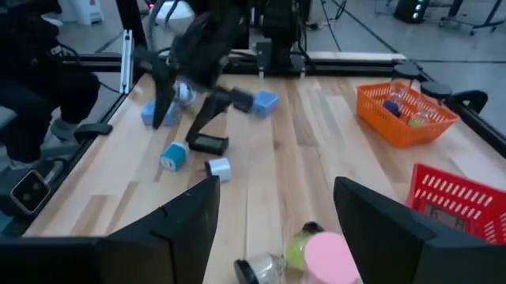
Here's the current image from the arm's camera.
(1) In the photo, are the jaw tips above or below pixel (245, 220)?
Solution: Above
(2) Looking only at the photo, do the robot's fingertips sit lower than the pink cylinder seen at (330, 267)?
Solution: No
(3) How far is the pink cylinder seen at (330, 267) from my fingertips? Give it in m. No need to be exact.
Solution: About 0.12 m
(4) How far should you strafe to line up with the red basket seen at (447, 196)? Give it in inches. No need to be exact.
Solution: 10 in right
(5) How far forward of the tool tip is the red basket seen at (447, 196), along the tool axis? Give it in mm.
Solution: About 201 mm
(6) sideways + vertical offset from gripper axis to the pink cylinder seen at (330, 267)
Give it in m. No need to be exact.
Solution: 0.05 m right / 0.10 m down
